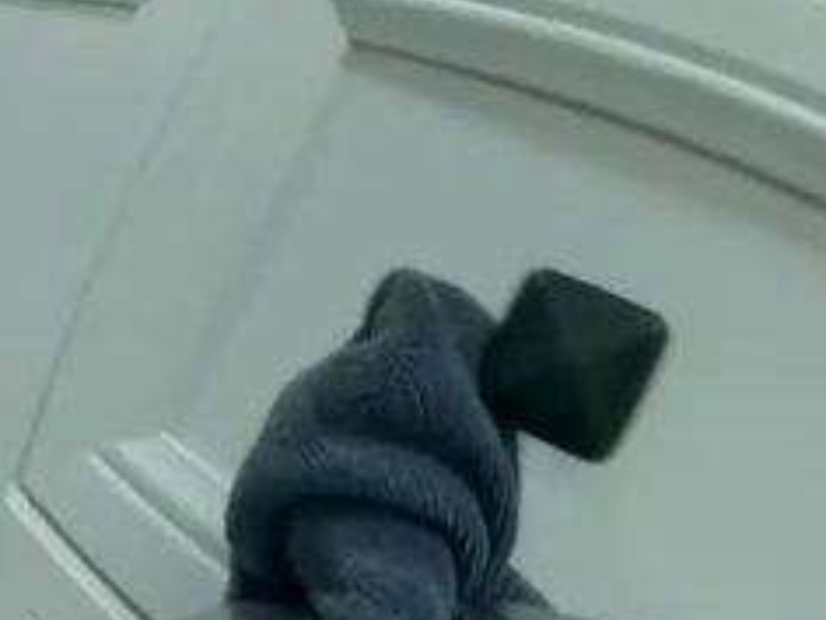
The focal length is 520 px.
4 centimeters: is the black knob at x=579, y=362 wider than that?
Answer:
No
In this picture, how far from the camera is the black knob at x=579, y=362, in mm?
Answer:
The black knob at x=579, y=362 sits about 88 millimeters away.
